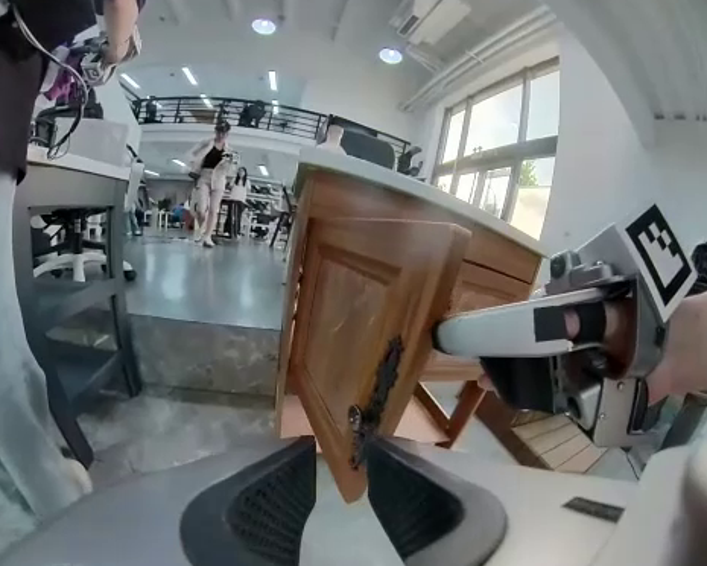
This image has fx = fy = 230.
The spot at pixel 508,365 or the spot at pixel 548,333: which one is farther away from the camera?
spot at pixel 508,365
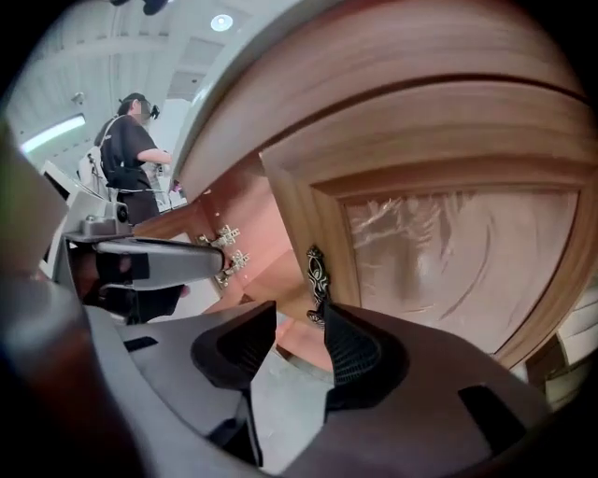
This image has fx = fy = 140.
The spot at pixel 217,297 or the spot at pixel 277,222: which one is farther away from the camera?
spot at pixel 277,222
